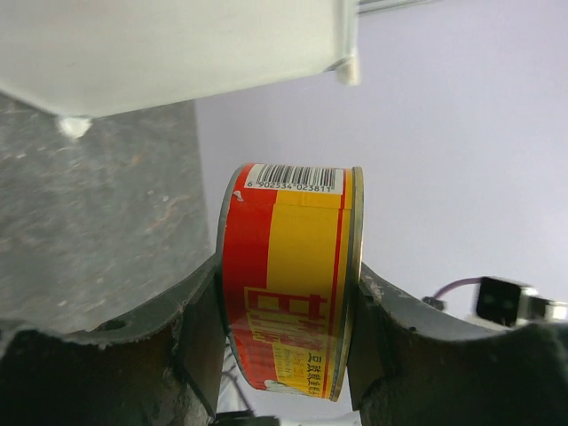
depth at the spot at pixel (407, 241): 74.3 centimetres
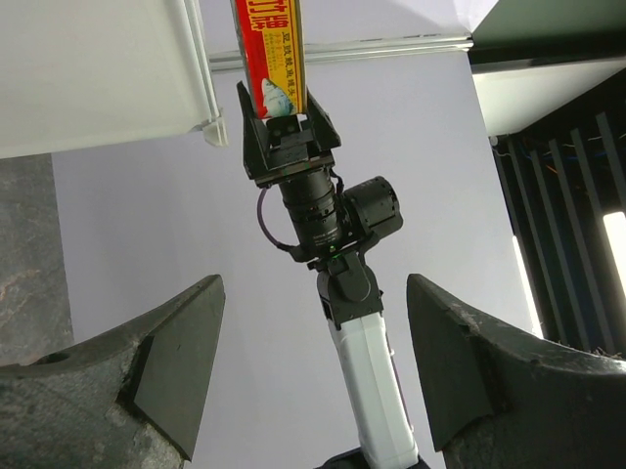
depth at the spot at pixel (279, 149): 35.5 centimetres
